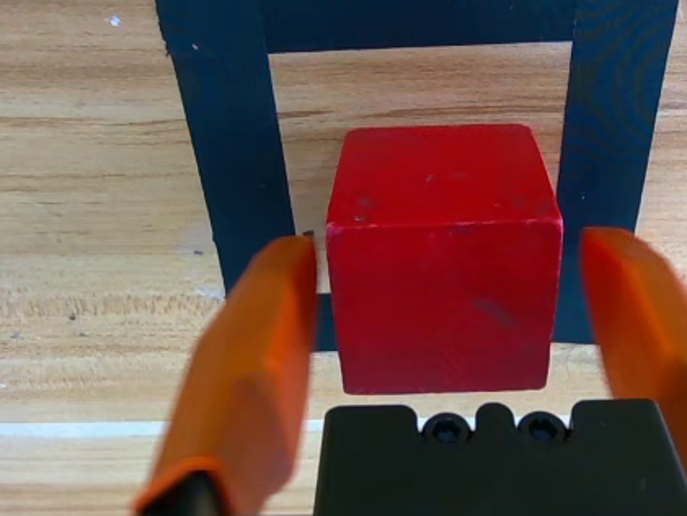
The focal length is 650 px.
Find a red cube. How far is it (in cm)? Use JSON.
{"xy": [443, 219], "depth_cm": 10.6}
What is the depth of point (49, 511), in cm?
21.4
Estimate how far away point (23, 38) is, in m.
0.130
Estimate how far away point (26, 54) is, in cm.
13.2
